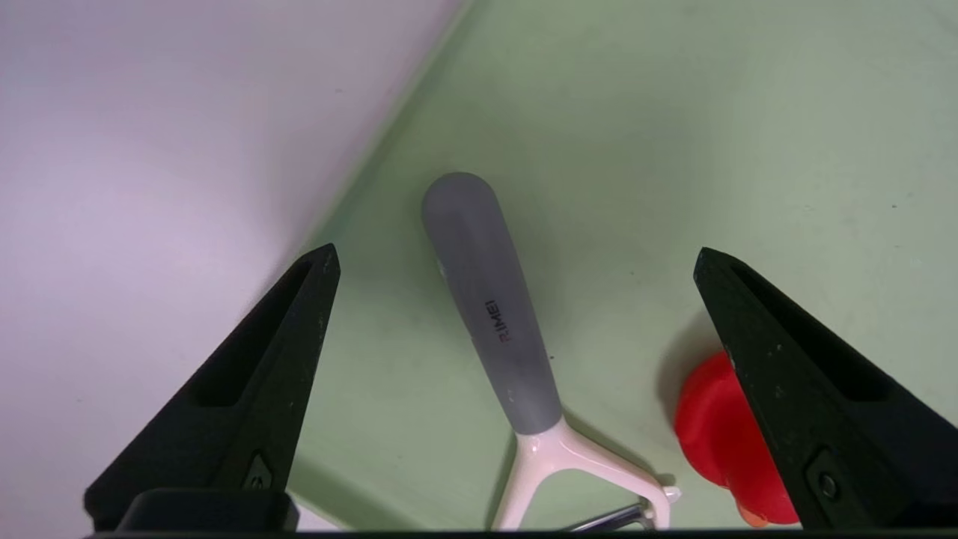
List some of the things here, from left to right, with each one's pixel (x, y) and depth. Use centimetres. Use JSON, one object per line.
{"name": "gray and pink peeler", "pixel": [464, 221], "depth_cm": 13.7}
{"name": "red plastic object", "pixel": [718, 432], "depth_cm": 15.0}

